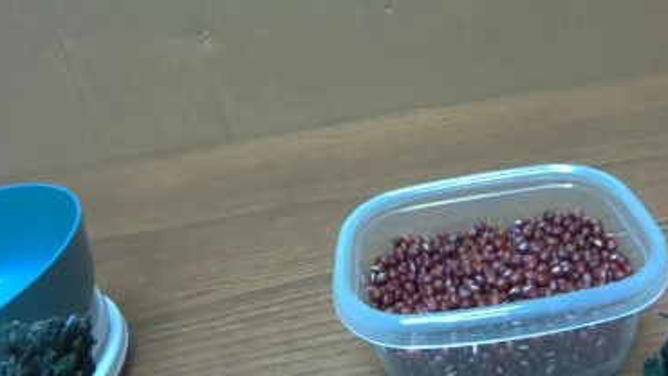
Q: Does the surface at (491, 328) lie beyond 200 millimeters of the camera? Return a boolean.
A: True
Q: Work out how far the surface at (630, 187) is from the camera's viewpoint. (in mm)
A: Roughly 427 millimeters.
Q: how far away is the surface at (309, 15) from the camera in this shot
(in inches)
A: Roughly 23.3 inches.
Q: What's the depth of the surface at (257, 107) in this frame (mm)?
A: Roughly 647 millimeters.
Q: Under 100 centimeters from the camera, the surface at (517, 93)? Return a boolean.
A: True
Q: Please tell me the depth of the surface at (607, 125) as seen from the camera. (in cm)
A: Roughly 51.5 centimeters.
